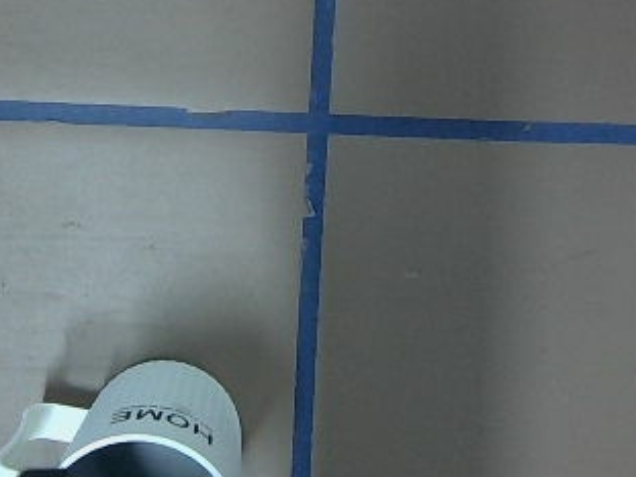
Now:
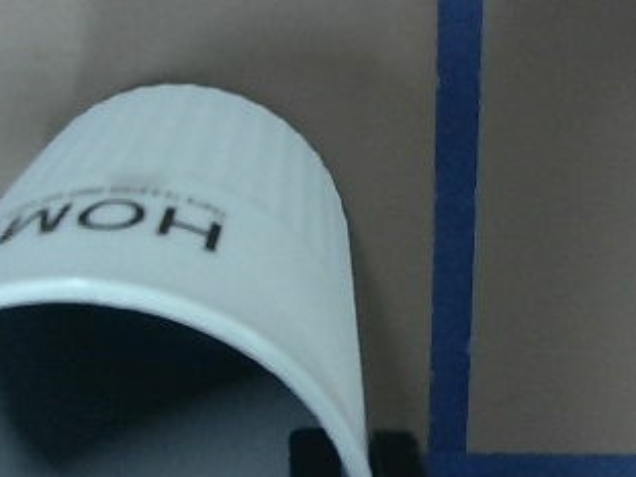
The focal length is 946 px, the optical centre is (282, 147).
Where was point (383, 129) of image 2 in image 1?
[266, 394]
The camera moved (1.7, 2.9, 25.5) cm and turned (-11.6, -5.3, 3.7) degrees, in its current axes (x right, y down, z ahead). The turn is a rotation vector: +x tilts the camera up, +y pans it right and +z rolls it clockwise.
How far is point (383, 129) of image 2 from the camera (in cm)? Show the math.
Same point in image 1: (266, 394)
Lens distortion: small
Corrected for the turn = (266, 394) rotated by (11.6, 5.3, -3.7) degrees = (362, 195)
Shift in y = 195 − 129 = 66 px
Pixels from centre = 195 − 147 = 48 px
Depth = (focal length × move down − pixels from centre × move ahead) ÷ shift = (946 × 2.9 − 48 × 25.5) ÷ 66 = (2743.4 − 1224) ÷ 66 = 1519.4 ÷ 66 = 23.0 cm
